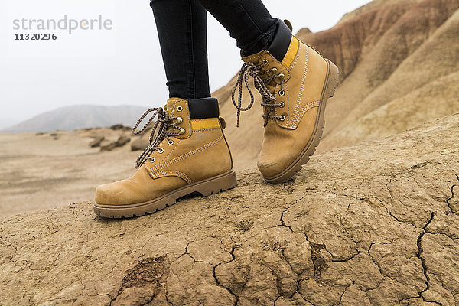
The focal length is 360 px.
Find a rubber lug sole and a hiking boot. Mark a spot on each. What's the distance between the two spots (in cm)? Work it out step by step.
Rubber lug sole: pixel (168, 197), depth ≈ 67.7 cm
Hiking boot: pixel (288, 102), depth ≈ 67.4 cm
Difference in the image plane ≈ 29.0 cm
Depth difference = 67.7 − 67.4 = 0.3 cm
Total distance = √(difference in the image plane² + depth difference²) = √(29.0² + 0.3²) = 29.0 cm
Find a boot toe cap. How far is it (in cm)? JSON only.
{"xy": [274, 165], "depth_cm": 65.6}
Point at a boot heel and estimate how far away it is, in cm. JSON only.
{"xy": [217, 183], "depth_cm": 71.1}
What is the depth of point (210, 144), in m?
0.700
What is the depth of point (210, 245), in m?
0.535
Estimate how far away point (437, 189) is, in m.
0.550
